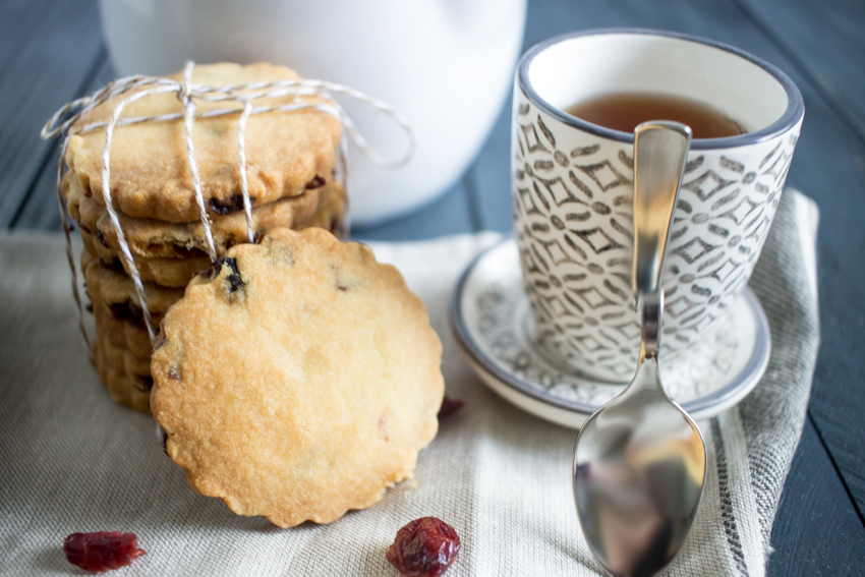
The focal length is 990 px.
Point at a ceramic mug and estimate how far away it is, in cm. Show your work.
Location: (600, 188)
Edges: (582, 371), (689, 39)
Span in pixels = √((689 - 582)² + (371 - 39)²) = 349 px
True span ≈ 8.7 cm
Distance from the camera = focal length · true span / span in pixels = 990 · 8.7 / 349 = 24.7 cm
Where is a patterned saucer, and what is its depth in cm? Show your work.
Location: (579, 395)
Edges: (454, 328), (762, 373)
Span in pixels = √((762 - 454)² + (373 - 328)²) = 311 px
True span ≈ 8.5 cm
Distance from the camera = focal length · true span / span in pixels = 990 · 8.5 / 311 = 27.1 cm
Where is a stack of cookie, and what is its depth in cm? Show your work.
Location: (175, 207)
Edges: (93, 310), (294, 75)
Span in pixels = √((294 - 93)² + (310 - 75)²) = 309 px
True span ≈ 7.4 cm
Distance from the camera = focal length · true span / span in pixels = 990 · 7.4 / 309 = 23.7 cm
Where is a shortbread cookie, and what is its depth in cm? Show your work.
Location: (297, 378)
Edges: (199, 492), (393, 268)
Span in pixels = √((393 - 199)² + (492 - 268)²) = 296 px
True span ≈ 6.9 cm
Distance from the camera = focal length · true span / span in pixels = 990 · 6.9 / 296 = 23.1 cm
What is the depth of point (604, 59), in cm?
26.6
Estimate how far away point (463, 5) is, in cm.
28.0
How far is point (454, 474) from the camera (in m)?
0.251
